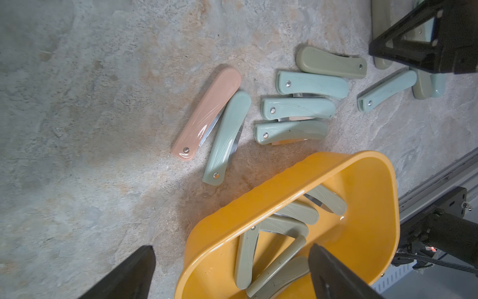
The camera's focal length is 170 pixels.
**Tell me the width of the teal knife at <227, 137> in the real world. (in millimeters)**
20 mm.

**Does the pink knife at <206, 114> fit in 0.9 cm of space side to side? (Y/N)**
N.

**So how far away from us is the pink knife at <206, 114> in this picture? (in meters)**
0.158 m.

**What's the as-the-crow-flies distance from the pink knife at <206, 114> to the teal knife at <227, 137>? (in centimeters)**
3.0 cm.

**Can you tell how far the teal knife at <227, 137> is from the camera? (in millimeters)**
171 mm.

